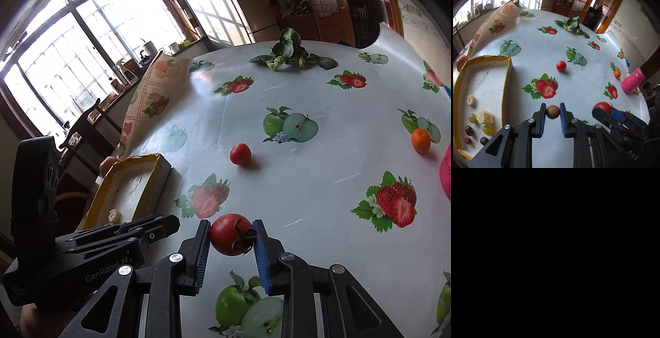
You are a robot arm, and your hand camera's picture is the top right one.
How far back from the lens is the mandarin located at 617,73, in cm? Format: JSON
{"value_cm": 27.6}
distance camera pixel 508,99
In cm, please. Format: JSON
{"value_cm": 17.3}
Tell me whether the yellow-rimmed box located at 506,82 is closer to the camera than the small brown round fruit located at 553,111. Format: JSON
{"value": false}
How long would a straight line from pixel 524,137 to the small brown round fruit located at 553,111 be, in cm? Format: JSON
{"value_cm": 5.7}
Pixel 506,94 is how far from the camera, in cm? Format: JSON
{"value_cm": 15.7}
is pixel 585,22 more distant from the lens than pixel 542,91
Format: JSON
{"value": true}
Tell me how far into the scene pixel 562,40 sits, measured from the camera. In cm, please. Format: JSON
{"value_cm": 29.7}
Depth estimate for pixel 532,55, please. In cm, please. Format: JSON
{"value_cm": 24.7}
